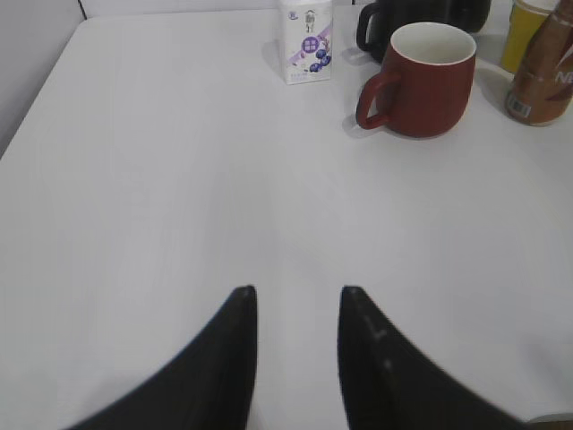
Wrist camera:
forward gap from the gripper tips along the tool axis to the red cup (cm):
31
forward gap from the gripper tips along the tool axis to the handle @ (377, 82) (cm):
32
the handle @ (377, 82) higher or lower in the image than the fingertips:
higher
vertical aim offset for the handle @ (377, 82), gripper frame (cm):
up: 3
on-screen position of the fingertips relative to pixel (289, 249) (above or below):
below
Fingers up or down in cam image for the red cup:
up
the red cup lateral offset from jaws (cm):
right: 12
